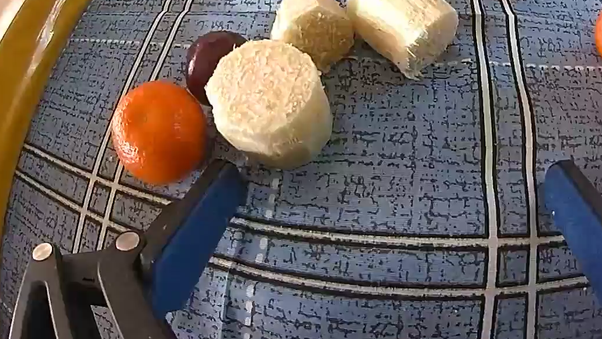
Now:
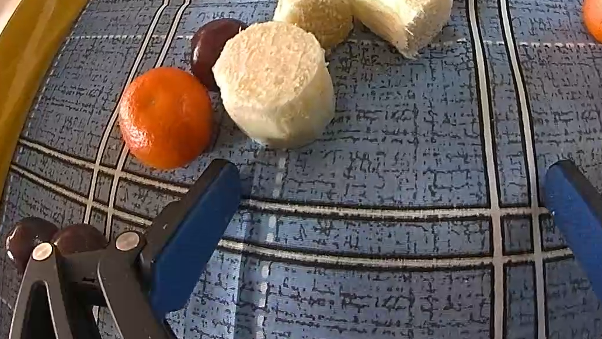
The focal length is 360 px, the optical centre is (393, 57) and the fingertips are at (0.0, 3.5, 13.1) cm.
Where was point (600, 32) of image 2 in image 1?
out of view
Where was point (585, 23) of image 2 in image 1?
[597, 45]
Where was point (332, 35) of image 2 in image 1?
[331, 52]
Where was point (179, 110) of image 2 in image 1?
[171, 127]
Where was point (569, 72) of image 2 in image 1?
[576, 97]
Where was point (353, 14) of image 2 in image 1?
[354, 30]
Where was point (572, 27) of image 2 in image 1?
[582, 49]
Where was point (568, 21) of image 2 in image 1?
[578, 42]
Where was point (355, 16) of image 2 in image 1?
[357, 32]
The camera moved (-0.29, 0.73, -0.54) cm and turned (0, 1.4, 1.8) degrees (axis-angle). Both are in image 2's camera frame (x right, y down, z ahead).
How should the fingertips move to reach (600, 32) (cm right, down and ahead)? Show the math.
In image 1: out of view, so can't triangulate
Depth by eye: about 13.6 cm
Right of the camera: about 8.9 cm
Down from the camera: about -1.1 cm
From the fingertips = (right, down, depth) - fingertips = (8.9, -1.1, 13.6) - (0.0, 3.5, 13.1) = (8.9, -4.6, 0.5) cm
Would closing now pinch that exact spot? no
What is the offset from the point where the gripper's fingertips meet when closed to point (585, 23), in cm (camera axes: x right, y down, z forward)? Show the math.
In image 1: (597, 45)
Lens distortion: too large to triangulate
Depth by eye: about 14.3 cm
Right of the camera: about 8.5 cm
Down from the camera: about -1.5 cm
From the fingertips = (right, down, depth) - fingertips = (8.5, -1.5, 14.3) - (0.0, 3.5, 13.1) = (8.5, -5.0, 1.2) cm
Would closing now pinch that exact spot? no
